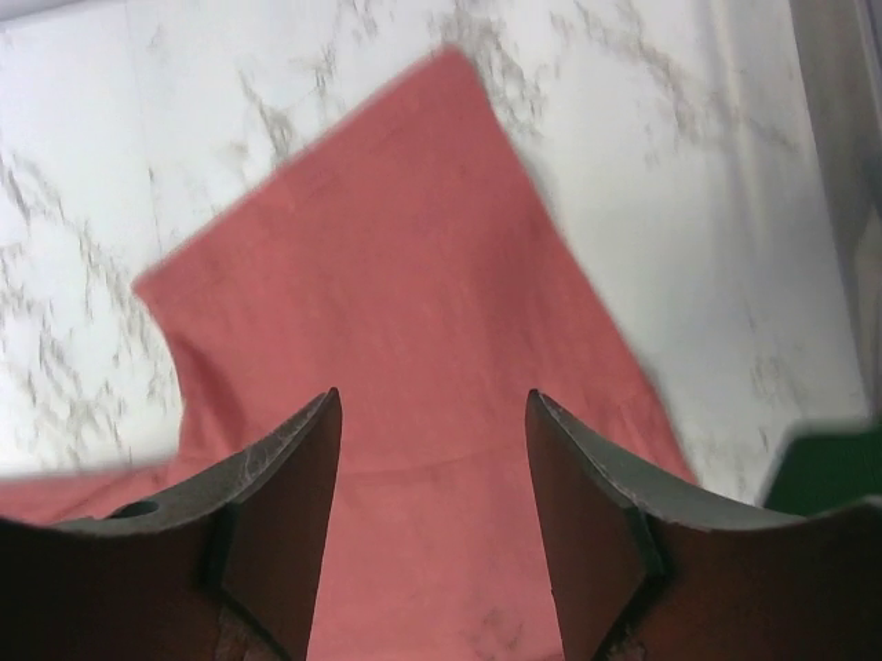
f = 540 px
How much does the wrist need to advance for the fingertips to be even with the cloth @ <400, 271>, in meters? Estimated 0.103 meters.
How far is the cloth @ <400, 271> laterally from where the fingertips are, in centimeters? For the cloth @ <400, 271>: 1.5 centimeters left.
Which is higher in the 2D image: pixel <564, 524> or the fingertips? In the 2D image, the fingertips appear higher than pixel <564, 524>.
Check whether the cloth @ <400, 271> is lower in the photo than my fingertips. No.
